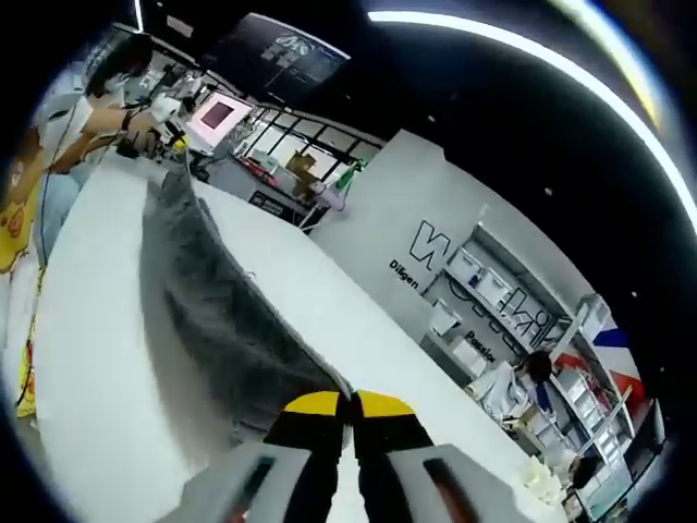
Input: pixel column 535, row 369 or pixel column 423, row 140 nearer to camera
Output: pixel column 535, row 369
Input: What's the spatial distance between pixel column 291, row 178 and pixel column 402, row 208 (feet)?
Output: 5.1 feet
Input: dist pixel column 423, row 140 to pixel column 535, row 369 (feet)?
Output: 10.4 feet
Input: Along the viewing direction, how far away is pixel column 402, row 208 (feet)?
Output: 9.5 feet
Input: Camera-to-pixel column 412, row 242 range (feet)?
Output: 9.4 feet
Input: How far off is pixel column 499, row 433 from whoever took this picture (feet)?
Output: 2.3 feet
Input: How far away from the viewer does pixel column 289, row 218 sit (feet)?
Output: 9.4 feet
